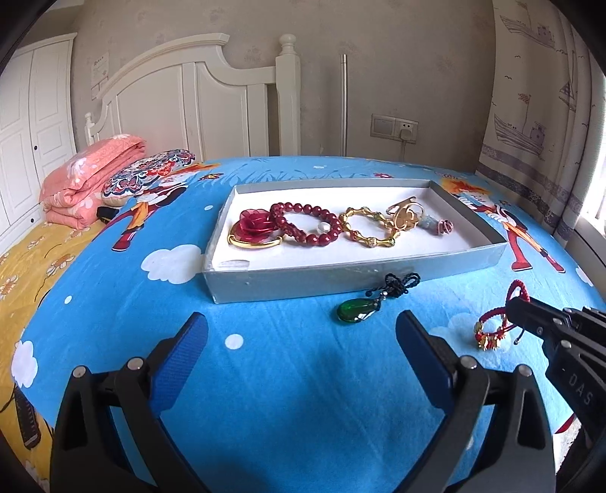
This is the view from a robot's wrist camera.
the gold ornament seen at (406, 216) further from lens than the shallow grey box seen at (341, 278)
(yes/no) yes
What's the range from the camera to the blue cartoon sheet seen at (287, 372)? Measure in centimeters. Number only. 12.7
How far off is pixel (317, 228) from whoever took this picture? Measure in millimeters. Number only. 252
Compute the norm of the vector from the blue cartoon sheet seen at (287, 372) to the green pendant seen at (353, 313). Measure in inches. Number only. 2.4
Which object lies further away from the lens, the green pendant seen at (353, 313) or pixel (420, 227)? pixel (420, 227)
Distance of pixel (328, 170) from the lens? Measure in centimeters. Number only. 43.1
